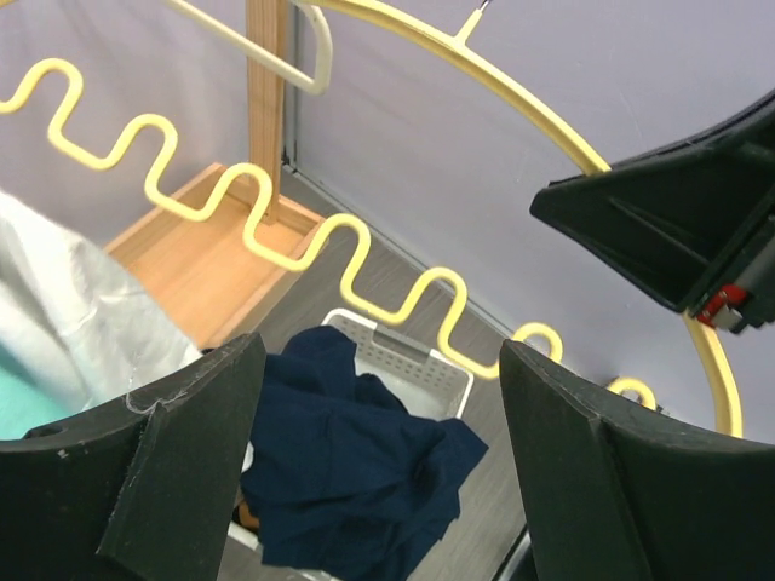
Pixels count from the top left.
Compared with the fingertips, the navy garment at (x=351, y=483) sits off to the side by 31 millimetres left.
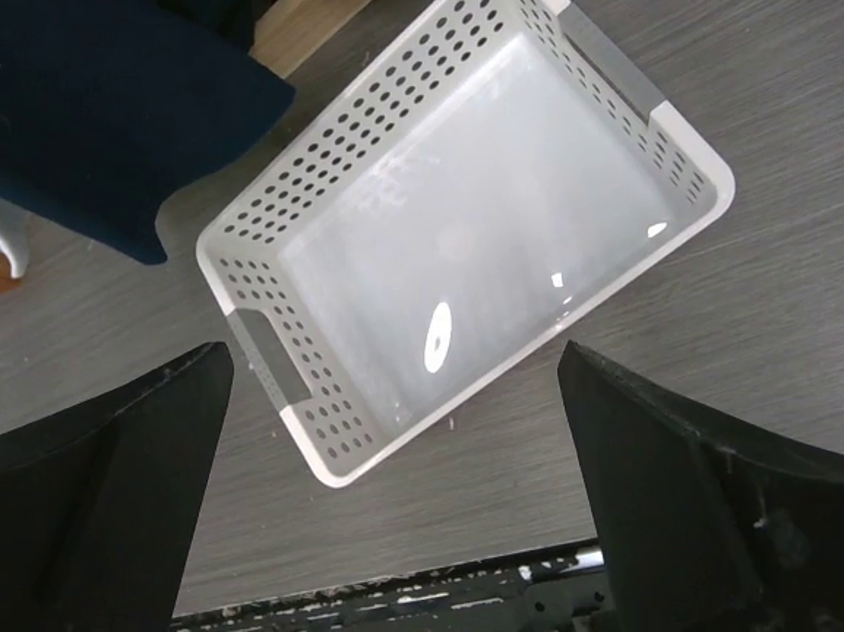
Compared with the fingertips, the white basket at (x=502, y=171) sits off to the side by 75 millimetres right.
